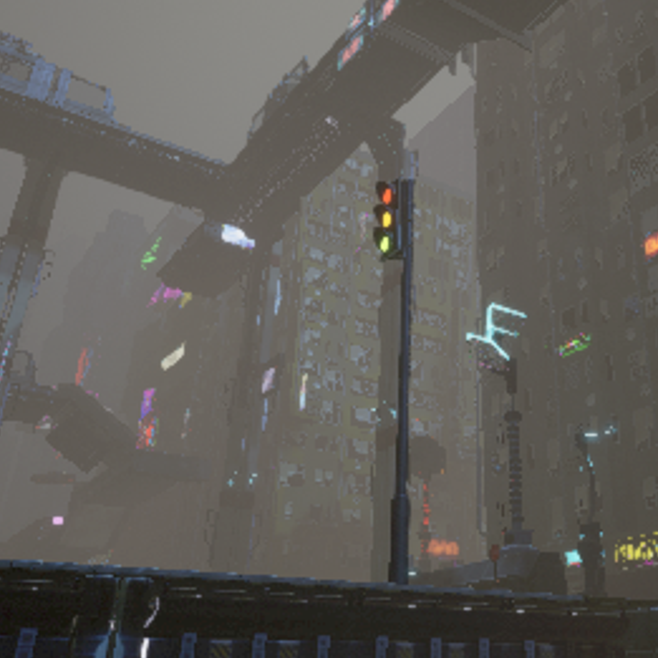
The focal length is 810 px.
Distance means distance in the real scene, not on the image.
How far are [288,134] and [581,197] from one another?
64.3 ft

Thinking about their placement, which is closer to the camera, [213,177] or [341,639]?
[341,639]

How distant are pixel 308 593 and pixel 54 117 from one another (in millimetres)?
42094

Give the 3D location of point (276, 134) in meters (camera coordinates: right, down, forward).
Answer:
(-2.98, -12.55, 51.80)

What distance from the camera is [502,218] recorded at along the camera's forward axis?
155 feet

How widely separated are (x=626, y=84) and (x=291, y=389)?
136 feet

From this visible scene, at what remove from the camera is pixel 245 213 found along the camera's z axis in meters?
59.3

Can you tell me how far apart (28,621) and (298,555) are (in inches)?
2219

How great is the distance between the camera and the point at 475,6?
117 feet

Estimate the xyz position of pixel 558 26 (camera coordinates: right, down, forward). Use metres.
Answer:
(14.05, -18.63, 46.13)

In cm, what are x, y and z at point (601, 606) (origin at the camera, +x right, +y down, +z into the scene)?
(748, 743, 2159)

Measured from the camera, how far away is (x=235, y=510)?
187 feet

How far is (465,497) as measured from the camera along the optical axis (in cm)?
8031

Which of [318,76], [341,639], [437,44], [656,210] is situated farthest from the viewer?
[318,76]

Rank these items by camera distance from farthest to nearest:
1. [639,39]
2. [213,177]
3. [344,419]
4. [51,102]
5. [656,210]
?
[344,419], [213,177], [51,102], [639,39], [656,210]

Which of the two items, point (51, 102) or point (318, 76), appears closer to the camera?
point (318, 76)

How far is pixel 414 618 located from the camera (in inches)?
698

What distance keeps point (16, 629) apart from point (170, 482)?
58994 millimetres

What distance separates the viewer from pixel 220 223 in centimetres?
6379

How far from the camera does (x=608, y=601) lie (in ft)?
64.5

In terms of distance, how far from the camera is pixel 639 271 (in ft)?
118

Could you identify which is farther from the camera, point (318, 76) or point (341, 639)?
point (318, 76)

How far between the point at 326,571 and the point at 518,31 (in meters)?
49.7
